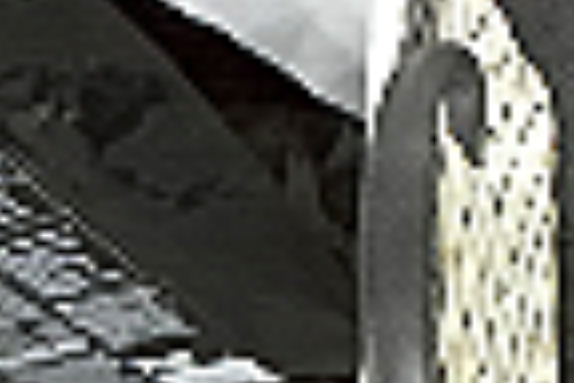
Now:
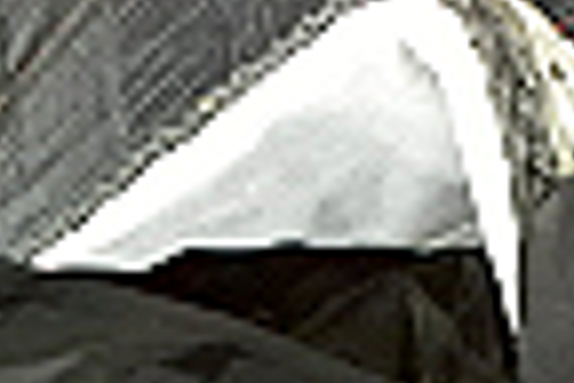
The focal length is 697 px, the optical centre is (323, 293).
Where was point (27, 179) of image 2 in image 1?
out of view
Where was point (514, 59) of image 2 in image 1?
out of view
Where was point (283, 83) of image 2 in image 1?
out of view
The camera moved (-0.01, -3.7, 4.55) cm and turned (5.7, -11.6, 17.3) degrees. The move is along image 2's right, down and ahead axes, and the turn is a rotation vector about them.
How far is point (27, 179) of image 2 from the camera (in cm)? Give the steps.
Same point in image 1: out of view, so can't triangulate
Depth: about 68.1 cm
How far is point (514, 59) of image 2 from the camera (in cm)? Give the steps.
Same point in image 1: out of view, so can't triangulate
Depth: about 15.8 cm
